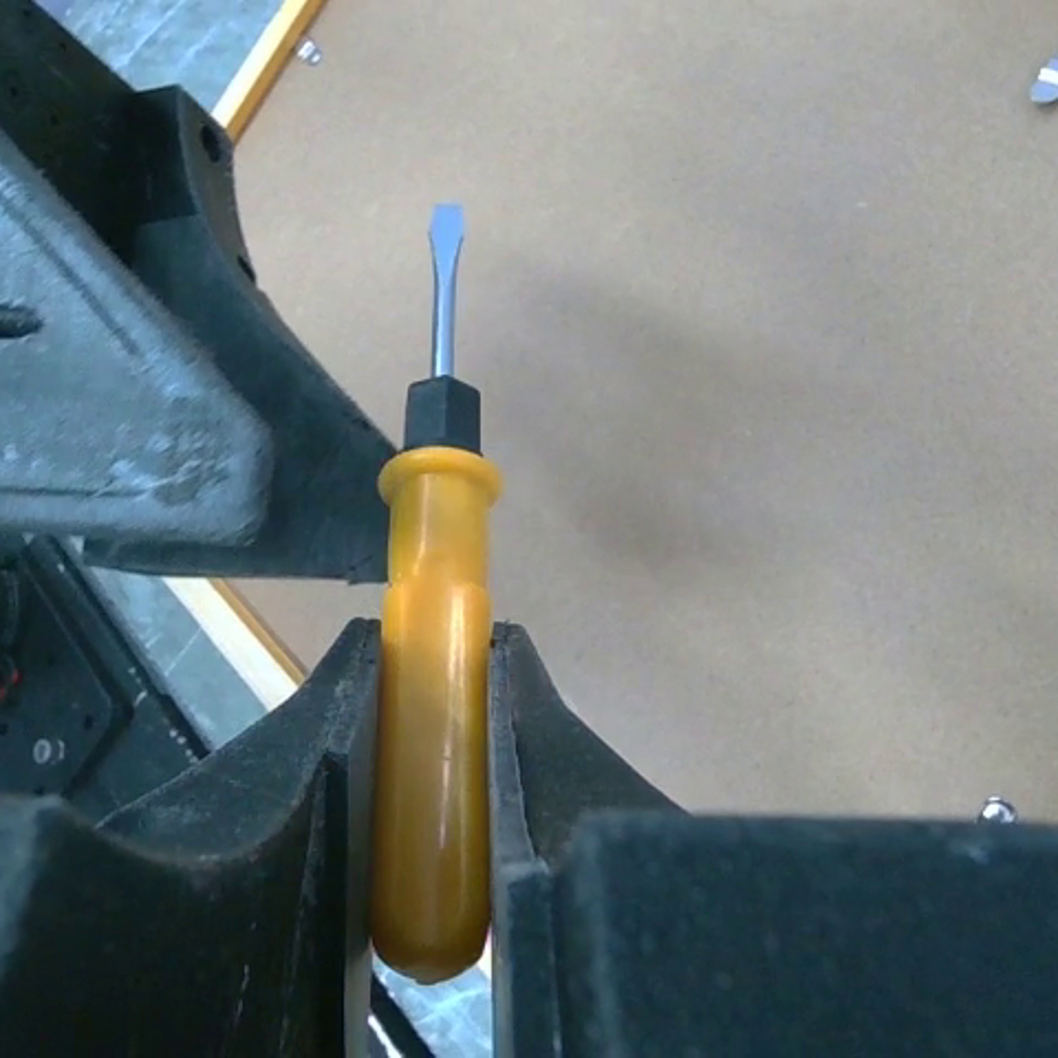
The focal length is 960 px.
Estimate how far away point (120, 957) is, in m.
0.043
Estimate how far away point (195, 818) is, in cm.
7.4
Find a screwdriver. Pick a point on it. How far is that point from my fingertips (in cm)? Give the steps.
Where the fingertips would meet: pixel (443, 645), depth ≈ 14.9 cm
Screwdriver: pixel (439, 483), depth ≈ 14.3 cm
Ahead = object depth - fingertip depth = 14.3 - 14.9 = -0.6 cm
Right of the fingertips ≈ 0.0 cm
Down from the fingertips ≈ -2.5 cm
Distance = √(ahead² + right² + down²) = √((-0.6)² + 0.0² + (-2.5)²) = 2.6 cm
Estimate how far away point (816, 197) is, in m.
0.285
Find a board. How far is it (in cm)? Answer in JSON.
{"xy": [913, 516], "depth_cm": 25.2}
